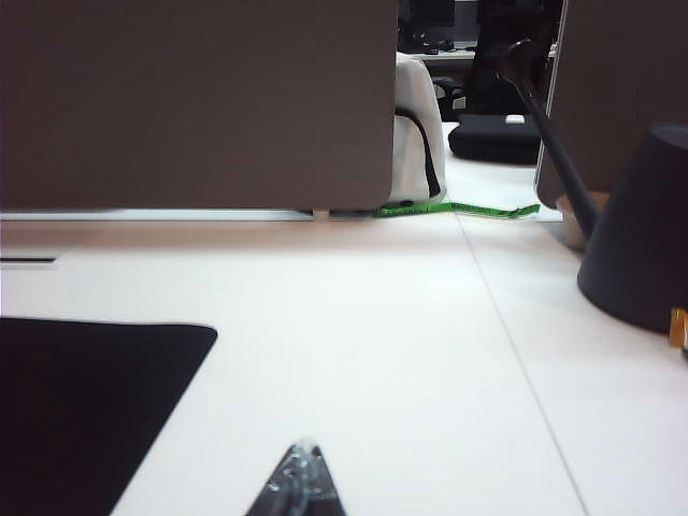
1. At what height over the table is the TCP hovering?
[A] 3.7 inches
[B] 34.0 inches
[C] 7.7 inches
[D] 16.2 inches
[C]
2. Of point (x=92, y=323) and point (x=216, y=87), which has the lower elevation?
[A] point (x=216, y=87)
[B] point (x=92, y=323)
[B]
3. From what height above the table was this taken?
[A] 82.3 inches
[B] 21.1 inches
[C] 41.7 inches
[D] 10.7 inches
[D]
